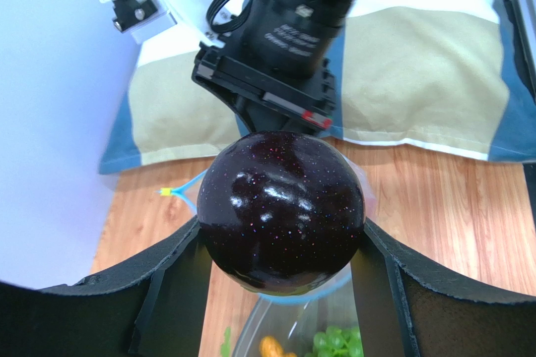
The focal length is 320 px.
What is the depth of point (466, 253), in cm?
41.5
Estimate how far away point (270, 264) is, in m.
0.108
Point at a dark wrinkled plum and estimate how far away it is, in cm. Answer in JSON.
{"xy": [282, 209], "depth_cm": 10.5}
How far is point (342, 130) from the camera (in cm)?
46.7
